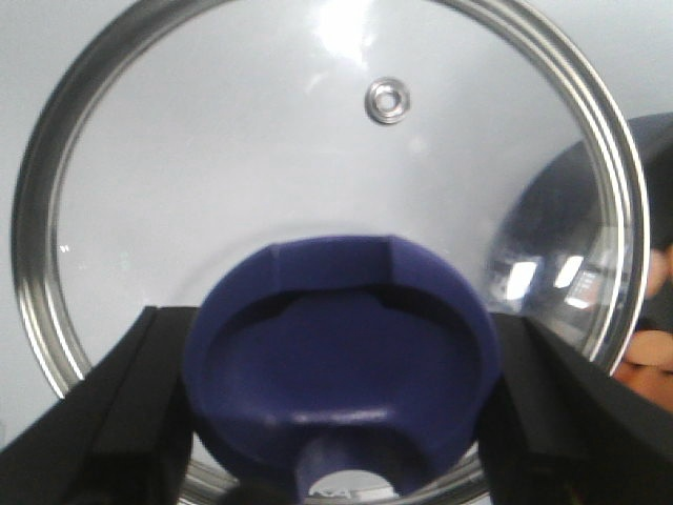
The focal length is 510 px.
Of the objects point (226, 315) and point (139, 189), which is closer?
point (226, 315)

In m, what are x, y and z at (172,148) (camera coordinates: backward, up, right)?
(-0.274, 0.042, -0.087)

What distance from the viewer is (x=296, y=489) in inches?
3.41

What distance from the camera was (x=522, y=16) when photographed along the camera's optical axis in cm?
16.6

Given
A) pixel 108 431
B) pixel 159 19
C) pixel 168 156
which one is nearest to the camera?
pixel 108 431

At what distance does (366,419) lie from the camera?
8.7cm

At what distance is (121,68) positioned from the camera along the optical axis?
16.3 cm

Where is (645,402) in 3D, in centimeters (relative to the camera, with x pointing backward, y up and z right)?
(-7.6, -2.5, 4.5)

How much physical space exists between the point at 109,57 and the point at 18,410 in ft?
0.73

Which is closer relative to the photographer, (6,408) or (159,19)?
(159,19)

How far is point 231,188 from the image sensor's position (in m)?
0.28

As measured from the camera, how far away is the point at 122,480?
0.237ft

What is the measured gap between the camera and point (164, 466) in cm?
7.8

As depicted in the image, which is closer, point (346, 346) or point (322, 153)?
point (346, 346)

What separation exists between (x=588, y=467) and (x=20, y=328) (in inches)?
11.47

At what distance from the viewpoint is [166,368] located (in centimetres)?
8.7

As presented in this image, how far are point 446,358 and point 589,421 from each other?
23mm

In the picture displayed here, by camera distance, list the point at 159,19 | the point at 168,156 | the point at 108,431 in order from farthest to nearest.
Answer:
the point at 168,156 → the point at 159,19 → the point at 108,431

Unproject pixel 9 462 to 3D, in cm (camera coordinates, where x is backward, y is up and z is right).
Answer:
(-6.7, -3.0, -4.2)

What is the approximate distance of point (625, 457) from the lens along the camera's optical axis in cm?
7.0

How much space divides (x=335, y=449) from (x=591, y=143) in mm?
136

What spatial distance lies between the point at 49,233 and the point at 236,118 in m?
0.13
